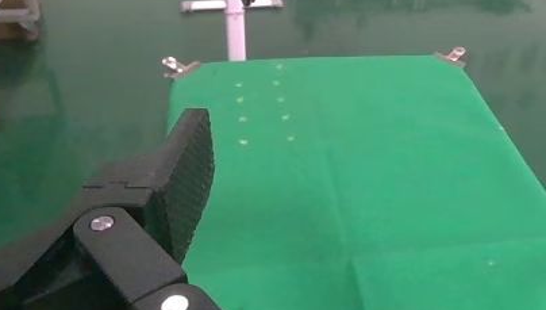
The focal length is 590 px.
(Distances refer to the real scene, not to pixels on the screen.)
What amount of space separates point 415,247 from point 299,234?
6.64 inches

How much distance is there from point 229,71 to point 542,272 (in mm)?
758

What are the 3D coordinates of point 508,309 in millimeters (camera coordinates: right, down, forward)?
(299, 196, 729)

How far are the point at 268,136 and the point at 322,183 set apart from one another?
0.537ft

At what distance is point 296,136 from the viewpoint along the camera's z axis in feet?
3.497

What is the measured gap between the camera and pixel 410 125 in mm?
1054

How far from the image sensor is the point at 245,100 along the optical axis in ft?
3.854

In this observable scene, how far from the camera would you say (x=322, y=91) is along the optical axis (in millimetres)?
1179

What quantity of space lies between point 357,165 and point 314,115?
0.558 ft

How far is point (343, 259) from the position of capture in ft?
2.719

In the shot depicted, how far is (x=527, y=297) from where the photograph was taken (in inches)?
29.00

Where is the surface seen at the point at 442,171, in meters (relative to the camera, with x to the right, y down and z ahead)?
(0.279, 0.027, 0.947)

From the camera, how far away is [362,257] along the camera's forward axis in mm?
828

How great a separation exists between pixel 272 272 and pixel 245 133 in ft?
1.099

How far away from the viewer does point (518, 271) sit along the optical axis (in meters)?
0.772

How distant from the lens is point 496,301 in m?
0.742

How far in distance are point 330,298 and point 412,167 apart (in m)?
0.290

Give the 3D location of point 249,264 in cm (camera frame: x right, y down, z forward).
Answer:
(-2.8, 14.8, 84.0)
